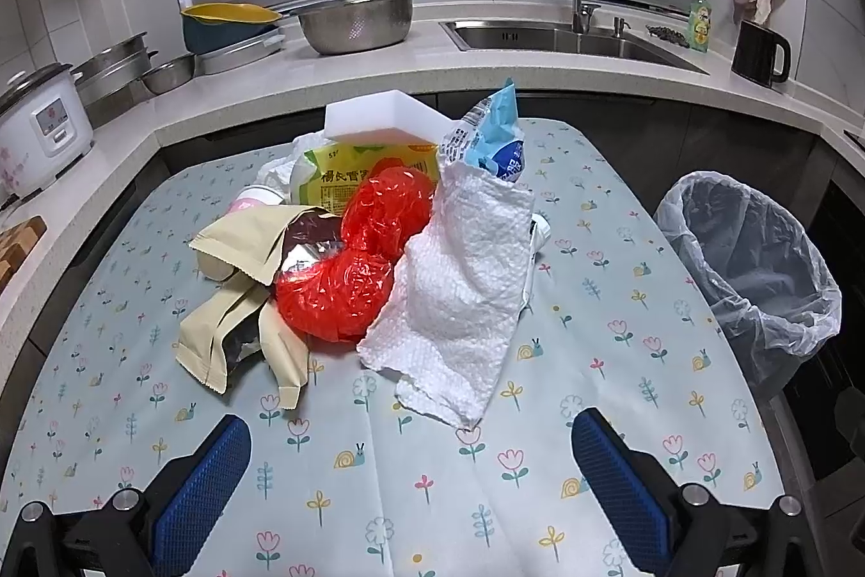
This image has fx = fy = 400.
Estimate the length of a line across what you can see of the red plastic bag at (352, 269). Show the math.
Real span ≈ 13.9 cm
Edge pixels: (299, 330), (431, 182)
Span in the image = √((431 − 299)² + (330 − 182)²) = 198 px
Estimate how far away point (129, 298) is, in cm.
36.4
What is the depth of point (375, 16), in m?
0.62
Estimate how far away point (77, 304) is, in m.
0.38
